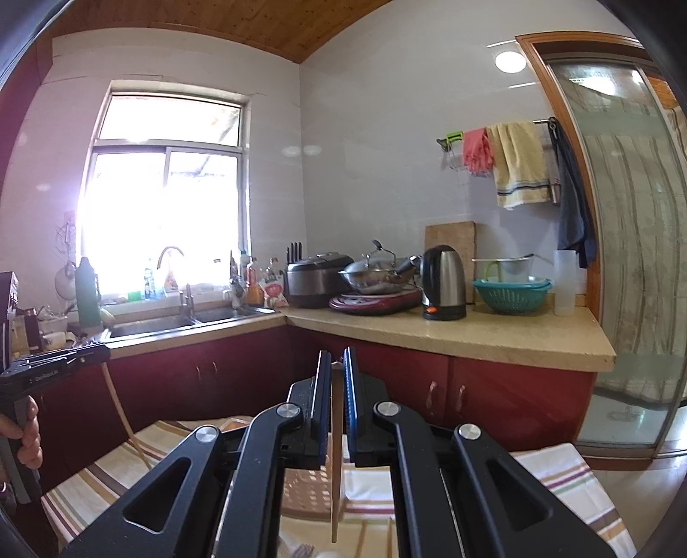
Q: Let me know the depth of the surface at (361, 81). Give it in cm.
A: ~129.6 cm
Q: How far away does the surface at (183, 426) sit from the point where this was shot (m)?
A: ~0.548 m
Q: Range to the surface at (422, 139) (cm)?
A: ~110.0 cm
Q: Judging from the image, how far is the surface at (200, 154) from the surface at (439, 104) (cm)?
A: ~148.0 cm
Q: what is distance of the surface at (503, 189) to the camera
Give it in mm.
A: ~822 mm
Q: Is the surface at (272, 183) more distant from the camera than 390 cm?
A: no
